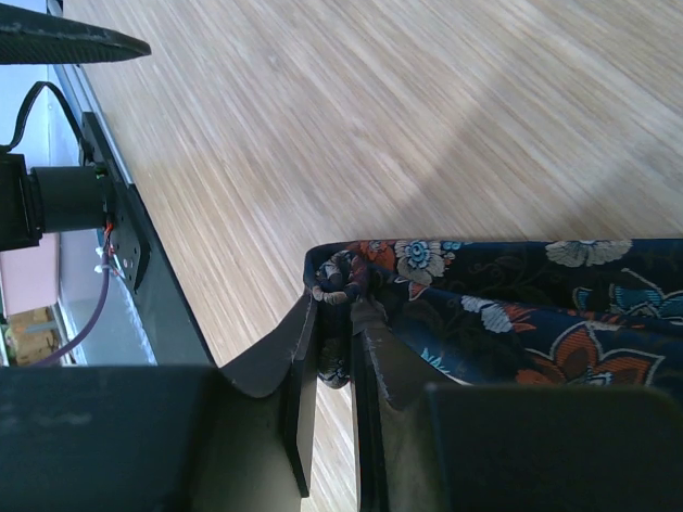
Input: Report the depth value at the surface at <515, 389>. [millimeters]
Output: 34 millimeters
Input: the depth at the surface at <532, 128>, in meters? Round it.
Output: 0.12 meters
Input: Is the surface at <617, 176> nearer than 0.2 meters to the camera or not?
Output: Yes
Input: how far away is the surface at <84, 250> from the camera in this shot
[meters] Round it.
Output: 0.58 meters
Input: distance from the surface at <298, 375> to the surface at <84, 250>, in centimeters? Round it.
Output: 61 centimeters
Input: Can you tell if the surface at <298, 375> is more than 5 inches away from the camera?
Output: No
